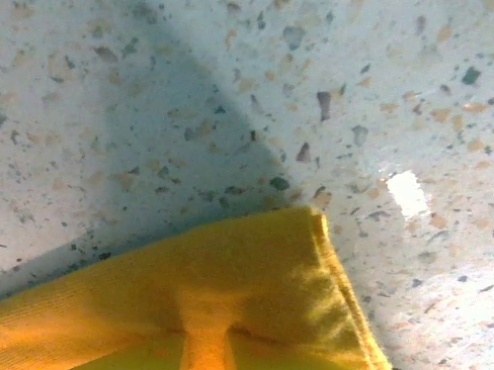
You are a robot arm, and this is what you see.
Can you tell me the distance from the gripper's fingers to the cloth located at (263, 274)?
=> approx 31 millimeters
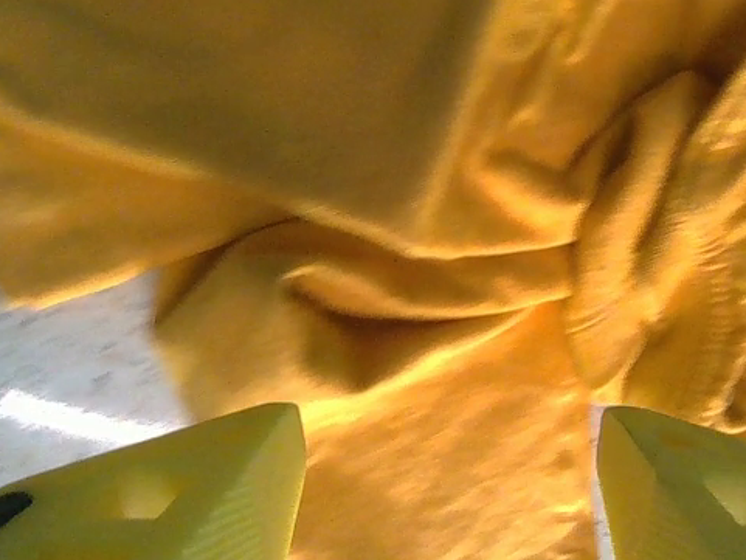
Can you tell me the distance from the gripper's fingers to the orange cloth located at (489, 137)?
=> approx 89 millimeters
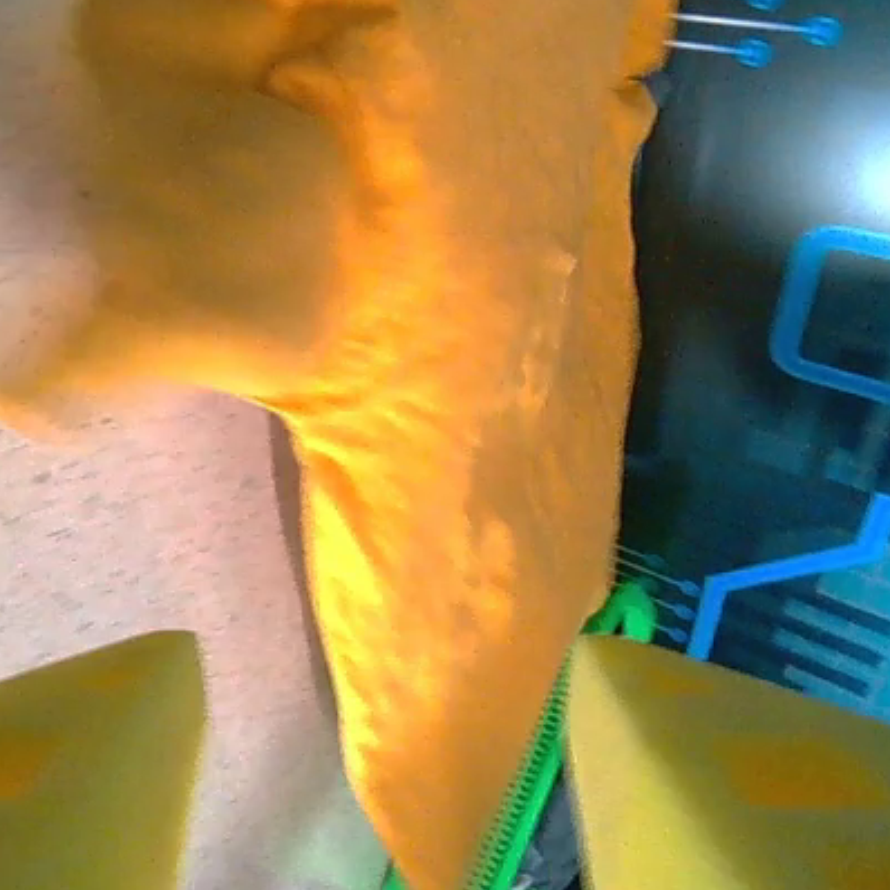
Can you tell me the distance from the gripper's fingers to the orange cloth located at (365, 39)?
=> approx 203 millimeters
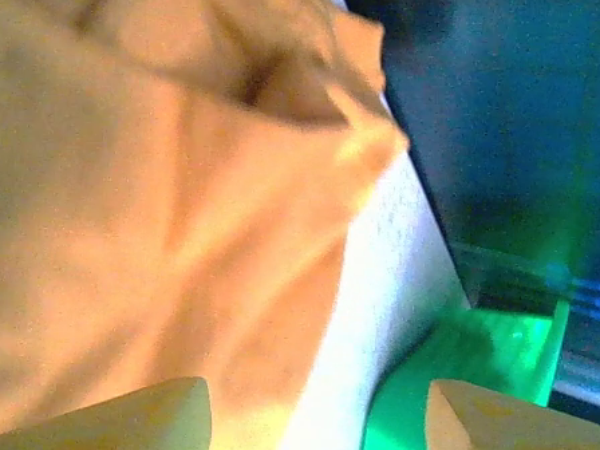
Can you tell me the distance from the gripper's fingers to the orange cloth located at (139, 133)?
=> approx 80 millimeters
